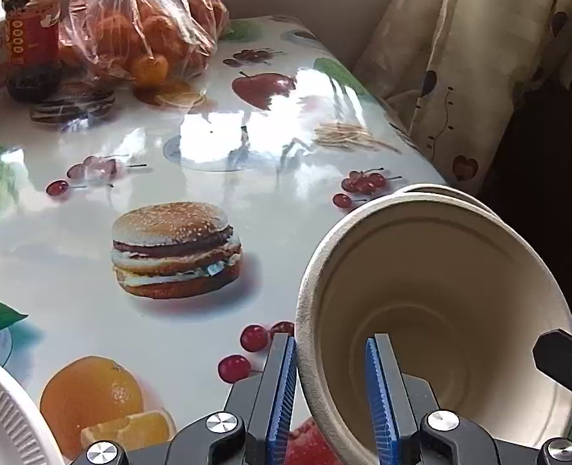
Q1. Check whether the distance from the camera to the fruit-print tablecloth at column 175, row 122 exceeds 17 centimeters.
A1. yes

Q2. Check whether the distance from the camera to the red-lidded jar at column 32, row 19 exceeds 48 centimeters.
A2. no

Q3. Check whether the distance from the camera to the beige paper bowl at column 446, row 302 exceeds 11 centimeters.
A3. yes

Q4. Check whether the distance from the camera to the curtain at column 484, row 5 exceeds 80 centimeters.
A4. no

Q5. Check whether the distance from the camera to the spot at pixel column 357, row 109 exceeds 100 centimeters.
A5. no

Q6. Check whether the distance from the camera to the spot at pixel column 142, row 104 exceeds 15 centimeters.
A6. yes

